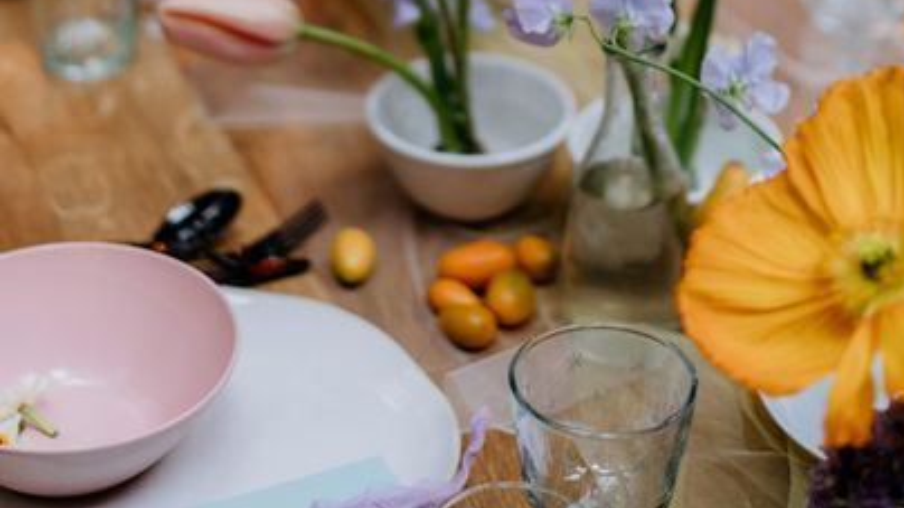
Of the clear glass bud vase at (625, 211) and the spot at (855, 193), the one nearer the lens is the spot at (855, 193).
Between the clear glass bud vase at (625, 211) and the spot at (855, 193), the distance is 0.30 metres.
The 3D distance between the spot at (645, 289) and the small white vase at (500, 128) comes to 0.16 metres.
